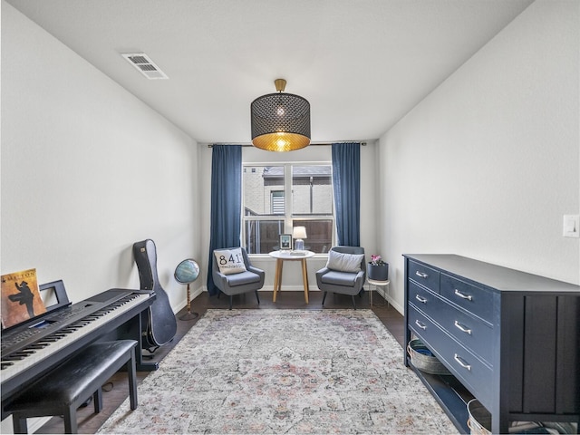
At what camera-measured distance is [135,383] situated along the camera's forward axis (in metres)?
1.76

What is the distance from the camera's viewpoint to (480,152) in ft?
6.30

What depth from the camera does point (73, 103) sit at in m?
1.93

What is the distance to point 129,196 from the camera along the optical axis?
256 centimetres

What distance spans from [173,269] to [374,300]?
117 inches

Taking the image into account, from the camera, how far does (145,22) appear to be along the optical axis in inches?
63.4

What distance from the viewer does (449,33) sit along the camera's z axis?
1.72 metres

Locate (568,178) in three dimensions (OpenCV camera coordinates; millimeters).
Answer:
(1440, -199, 1322)

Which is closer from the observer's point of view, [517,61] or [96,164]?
[517,61]

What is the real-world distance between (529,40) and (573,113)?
22.1 inches

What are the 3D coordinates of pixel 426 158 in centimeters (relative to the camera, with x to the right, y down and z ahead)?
(145, -63, 271)

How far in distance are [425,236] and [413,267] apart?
78cm

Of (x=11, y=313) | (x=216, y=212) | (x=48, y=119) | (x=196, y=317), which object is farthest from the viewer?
(x=216, y=212)

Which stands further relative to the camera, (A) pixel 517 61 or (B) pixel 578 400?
(A) pixel 517 61

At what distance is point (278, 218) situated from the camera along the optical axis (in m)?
4.65

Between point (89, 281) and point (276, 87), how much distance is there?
2.29 m

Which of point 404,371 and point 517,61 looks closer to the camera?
point 517,61

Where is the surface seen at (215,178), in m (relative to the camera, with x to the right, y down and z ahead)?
(-1.29, -0.68, 4.40)

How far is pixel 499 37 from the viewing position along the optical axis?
1.72 m

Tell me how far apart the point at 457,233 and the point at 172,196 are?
10.9 ft

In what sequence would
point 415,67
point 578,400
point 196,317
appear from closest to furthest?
1. point 578,400
2. point 415,67
3. point 196,317

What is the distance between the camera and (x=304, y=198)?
4633 mm

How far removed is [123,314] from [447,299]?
2252mm
